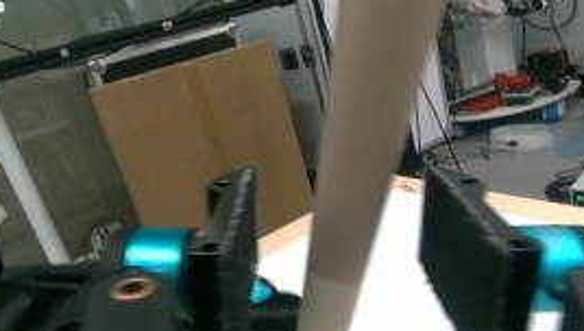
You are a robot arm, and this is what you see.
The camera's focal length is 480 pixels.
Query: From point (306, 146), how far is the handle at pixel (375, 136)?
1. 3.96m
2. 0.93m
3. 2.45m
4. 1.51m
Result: 3
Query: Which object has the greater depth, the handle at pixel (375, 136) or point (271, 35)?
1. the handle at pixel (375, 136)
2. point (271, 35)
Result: 2
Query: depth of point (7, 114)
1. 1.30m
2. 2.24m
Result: 2
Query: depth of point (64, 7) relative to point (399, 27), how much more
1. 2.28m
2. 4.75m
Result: 1
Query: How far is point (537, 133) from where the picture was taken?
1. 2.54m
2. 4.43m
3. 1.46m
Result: 1
